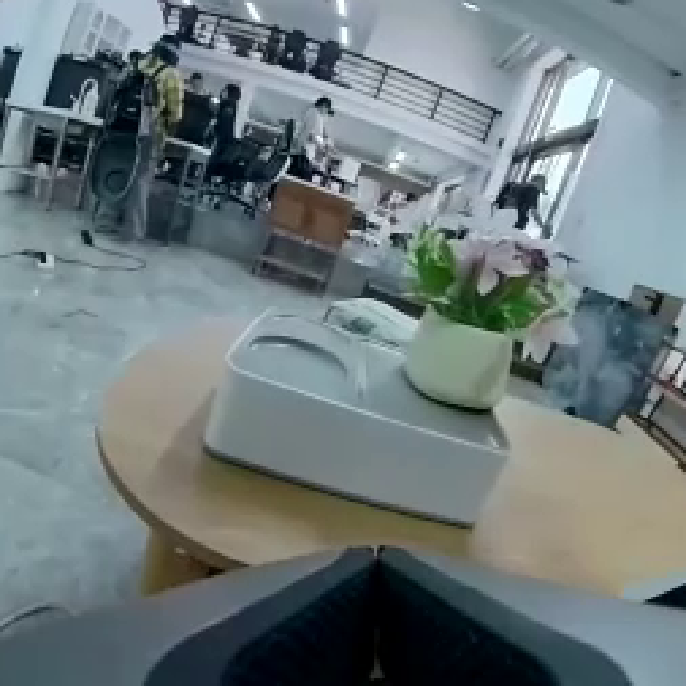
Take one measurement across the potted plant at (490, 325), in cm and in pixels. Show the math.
Physical size: about 17.0 cm
Opposite edges: (486, 409), (495, 233)
Apparent size = sqrt((495 - 486)^2 + (409 - 233)^2) = 176 px
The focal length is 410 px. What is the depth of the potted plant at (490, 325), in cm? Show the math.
Depth = focal length * physical size / apparent size = 410 * 17.0 / 176 = 39.6 cm
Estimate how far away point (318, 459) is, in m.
0.32
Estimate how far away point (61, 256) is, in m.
1.86
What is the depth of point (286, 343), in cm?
38.3
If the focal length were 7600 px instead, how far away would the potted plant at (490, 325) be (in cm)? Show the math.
Depth = focal length * physical size / apparent size = 7600 * 17.0 / 176 = 734.1 cm
